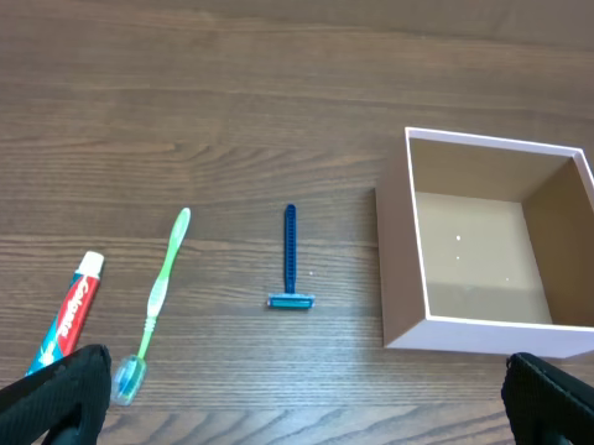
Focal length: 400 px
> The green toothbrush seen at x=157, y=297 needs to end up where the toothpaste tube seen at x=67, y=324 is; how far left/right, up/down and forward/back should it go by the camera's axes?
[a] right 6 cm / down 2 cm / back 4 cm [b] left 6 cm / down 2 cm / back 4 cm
b
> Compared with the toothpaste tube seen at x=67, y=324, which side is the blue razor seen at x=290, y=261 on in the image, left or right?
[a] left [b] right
b
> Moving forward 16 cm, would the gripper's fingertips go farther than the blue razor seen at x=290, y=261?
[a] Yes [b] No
b
